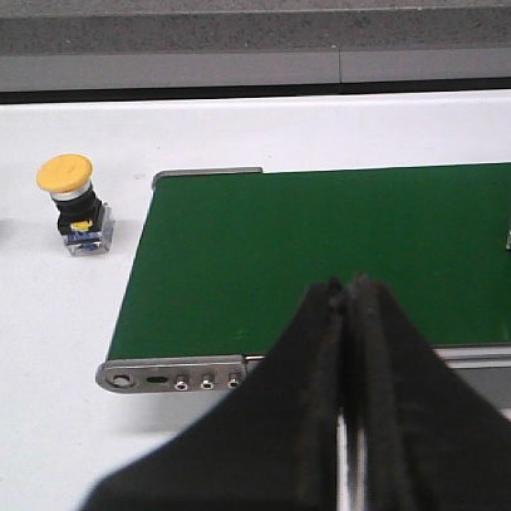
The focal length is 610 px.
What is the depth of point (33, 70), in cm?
61.2
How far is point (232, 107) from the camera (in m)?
0.62
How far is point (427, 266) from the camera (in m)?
0.38
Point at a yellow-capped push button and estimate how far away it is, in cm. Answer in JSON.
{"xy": [65, 172], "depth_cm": 44.4}
